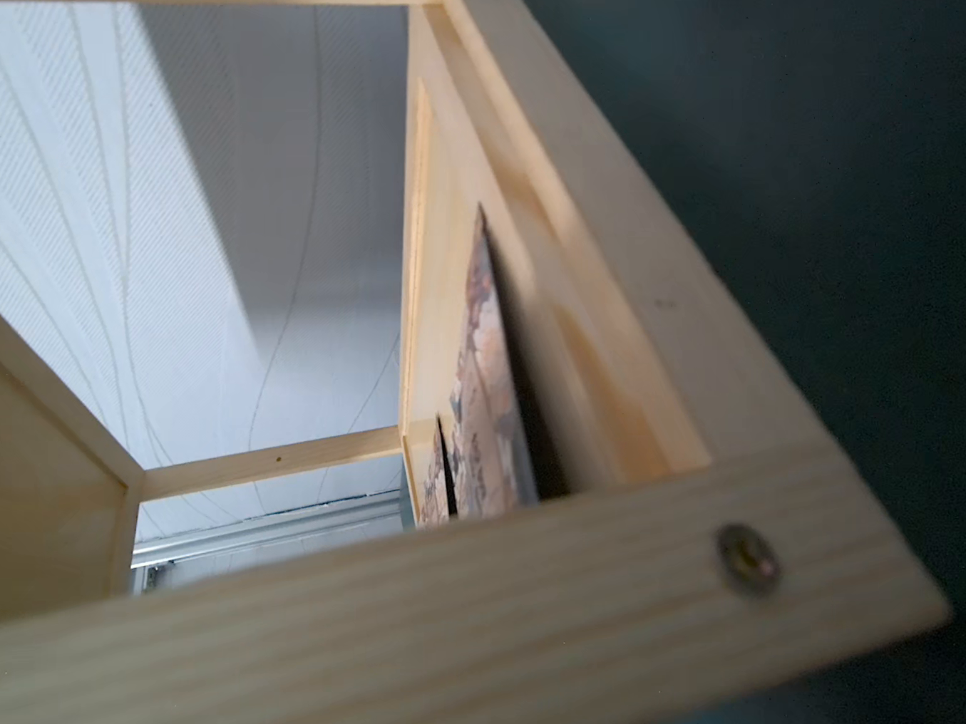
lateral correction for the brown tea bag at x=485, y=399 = right
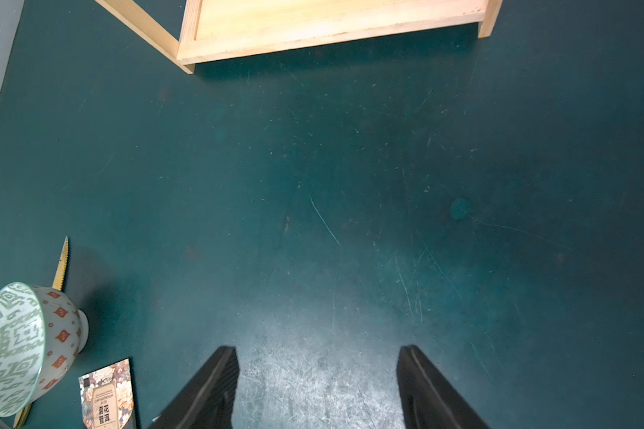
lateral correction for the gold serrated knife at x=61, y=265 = left
